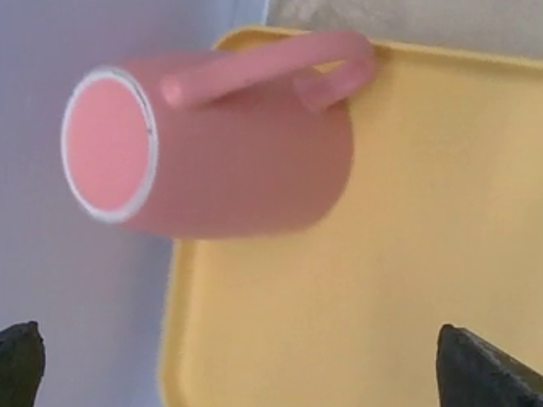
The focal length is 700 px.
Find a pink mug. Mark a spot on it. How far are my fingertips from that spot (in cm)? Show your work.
Where the fingertips would meet: pixel (239, 346), depth ≈ 14.8 cm
Pink mug: pixel (206, 135), depth ≈ 24.8 cm
Ahead = object depth - fingertip depth = 24.8 - 14.8 = 10.0 cm
Right of the fingertips ≈ -1.7 cm
Down from the fingertips ≈ -5.8 cm
Total distance = √(ahead² + right² + down²) = √(10.0² + (-1.7)² + (-5.8)²) = 11.7 cm
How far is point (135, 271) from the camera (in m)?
0.380
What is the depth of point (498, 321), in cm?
27.4
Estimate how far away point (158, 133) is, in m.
0.241
